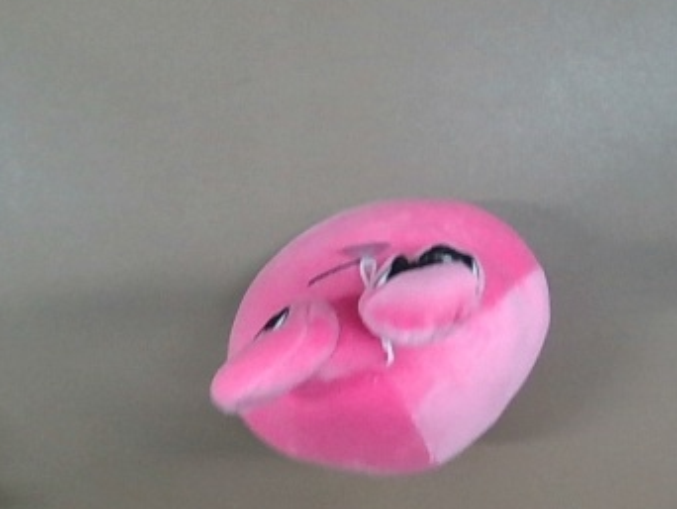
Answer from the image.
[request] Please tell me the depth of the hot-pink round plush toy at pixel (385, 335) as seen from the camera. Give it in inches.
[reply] Approximately 12.7 in.
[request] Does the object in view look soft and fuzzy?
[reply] Yes, it looks soft.
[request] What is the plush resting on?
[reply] The plush is resting on a plain grey-brown surface.
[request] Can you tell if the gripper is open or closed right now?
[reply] No, the gripper isn't visible in this photo, so I can't tell.
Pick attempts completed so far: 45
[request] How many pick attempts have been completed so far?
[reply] So far, 45 pick attempts have been completed.
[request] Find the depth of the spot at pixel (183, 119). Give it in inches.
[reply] Approximately 20.5 in.
